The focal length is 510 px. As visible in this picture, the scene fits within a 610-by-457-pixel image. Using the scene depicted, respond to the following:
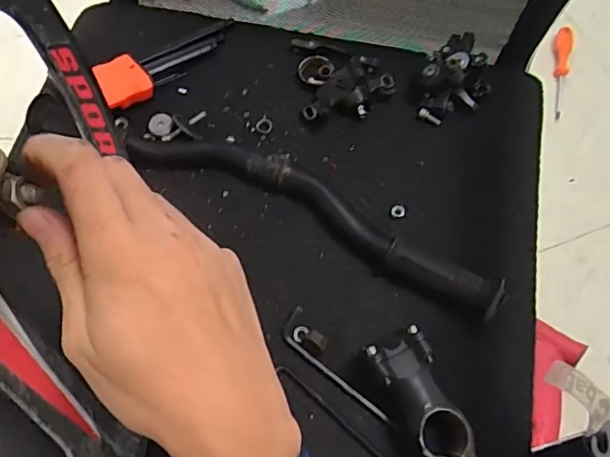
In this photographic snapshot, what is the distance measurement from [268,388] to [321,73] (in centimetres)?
32.8

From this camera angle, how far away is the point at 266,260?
16.22 inches

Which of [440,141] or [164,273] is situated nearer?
[164,273]

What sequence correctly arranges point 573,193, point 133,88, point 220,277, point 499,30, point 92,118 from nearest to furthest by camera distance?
point 220,277, point 92,118, point 133,88, point 499,30, point 573,193

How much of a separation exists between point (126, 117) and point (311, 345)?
0.848ft

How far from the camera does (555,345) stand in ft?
2.512

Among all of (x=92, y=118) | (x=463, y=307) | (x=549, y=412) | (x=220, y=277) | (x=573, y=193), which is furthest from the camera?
(x=573, y=193)

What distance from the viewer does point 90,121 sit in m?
0.400

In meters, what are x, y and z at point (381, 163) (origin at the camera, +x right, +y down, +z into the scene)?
(0.066, -0.056, 0.442)

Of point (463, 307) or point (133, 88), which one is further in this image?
point (133, 88)

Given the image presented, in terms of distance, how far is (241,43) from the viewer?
49.2 centimetres

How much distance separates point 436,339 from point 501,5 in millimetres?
313

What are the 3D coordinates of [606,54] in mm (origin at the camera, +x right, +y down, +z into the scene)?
(587, -340, 997)

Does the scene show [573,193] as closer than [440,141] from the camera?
No

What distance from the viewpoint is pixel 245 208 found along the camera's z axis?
431 mm

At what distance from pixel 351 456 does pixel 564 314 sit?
65.7cm

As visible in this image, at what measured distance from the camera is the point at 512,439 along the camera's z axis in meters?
0.358

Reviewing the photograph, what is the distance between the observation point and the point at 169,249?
209 millimetres

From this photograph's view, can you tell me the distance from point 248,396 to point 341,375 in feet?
0.573

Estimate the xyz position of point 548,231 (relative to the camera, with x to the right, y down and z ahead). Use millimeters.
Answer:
(446, 6, 937)

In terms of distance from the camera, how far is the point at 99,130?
1.328 ft

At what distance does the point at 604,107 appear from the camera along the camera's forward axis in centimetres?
95.8

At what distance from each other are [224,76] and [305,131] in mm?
96
